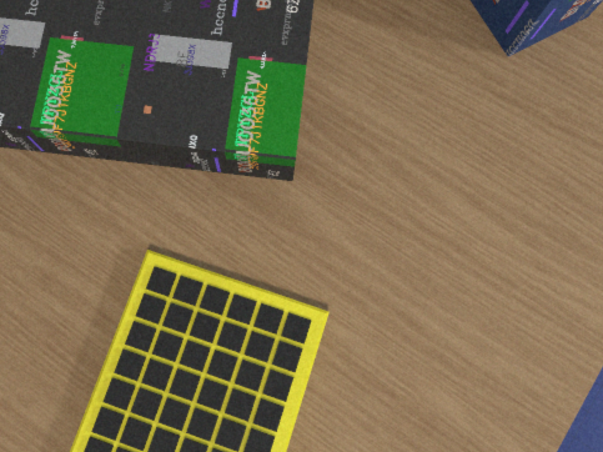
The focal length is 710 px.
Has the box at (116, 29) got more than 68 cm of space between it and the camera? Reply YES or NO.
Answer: NO
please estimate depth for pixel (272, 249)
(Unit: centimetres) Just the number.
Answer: 50.2
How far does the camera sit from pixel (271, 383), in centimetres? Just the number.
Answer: 46.7
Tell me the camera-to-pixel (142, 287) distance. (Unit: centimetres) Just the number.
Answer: 47.8
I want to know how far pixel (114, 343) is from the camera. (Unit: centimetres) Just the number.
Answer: 47.0
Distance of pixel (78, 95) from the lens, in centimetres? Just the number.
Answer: 46.0
